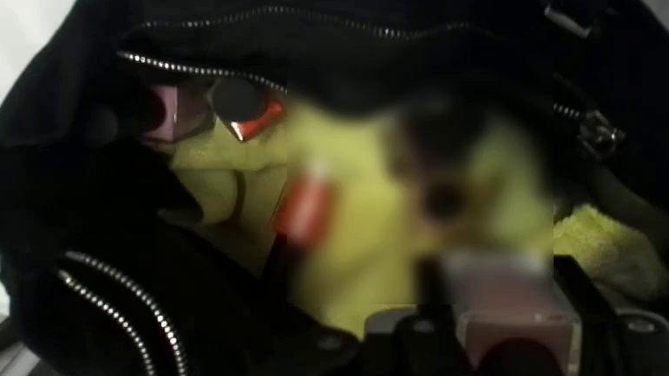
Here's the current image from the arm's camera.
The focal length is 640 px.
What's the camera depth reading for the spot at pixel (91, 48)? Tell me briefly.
It's 8.3 inches away.
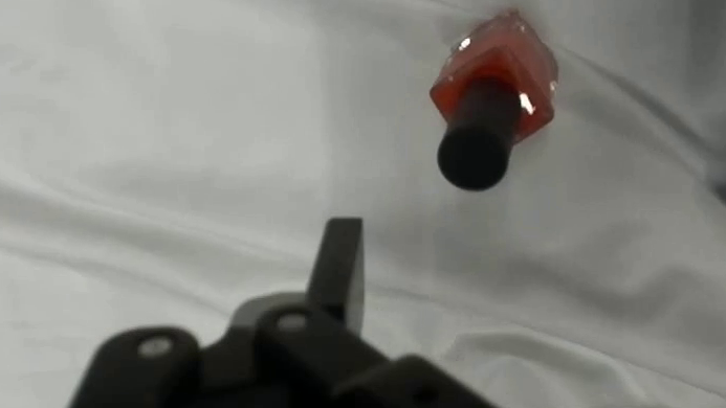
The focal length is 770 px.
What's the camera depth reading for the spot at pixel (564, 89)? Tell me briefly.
It's 9.8 inches away.
